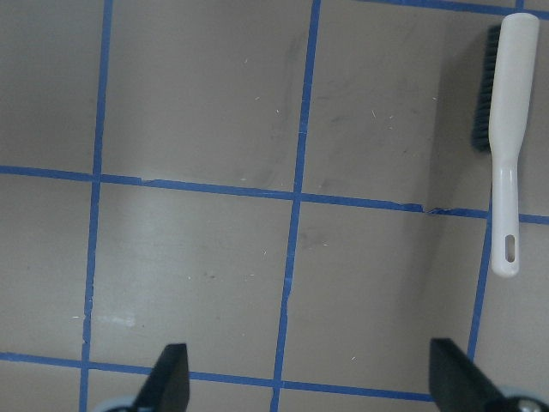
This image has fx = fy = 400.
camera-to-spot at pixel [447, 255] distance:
48.7 centimeters.
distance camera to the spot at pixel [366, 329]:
49.7 centimeters.
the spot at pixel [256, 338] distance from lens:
50.0 centimeters.
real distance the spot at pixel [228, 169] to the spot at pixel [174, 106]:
9.8 centimeters.
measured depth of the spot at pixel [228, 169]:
48.1 centimeters.
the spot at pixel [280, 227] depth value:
48.7 centimeters.
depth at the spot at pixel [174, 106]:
47.5 centimeters.
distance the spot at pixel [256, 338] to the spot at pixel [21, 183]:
34.7 centimeters.
